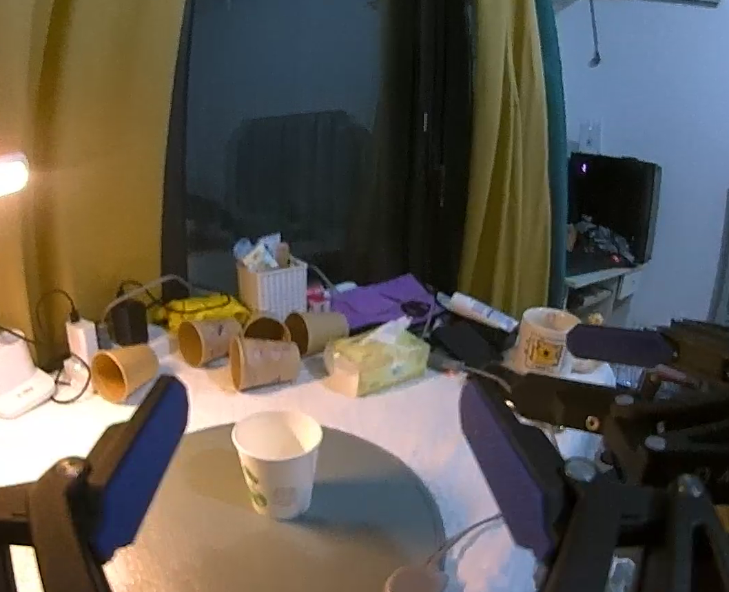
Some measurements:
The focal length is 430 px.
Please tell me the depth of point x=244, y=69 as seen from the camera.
81.1 cm
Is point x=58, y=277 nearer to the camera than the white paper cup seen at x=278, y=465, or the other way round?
the white paper cup seen at x=278, y=465
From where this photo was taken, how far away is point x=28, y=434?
36.6 cm
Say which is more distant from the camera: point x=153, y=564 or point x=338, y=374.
point x=338, y=374
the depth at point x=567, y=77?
188.6 cm
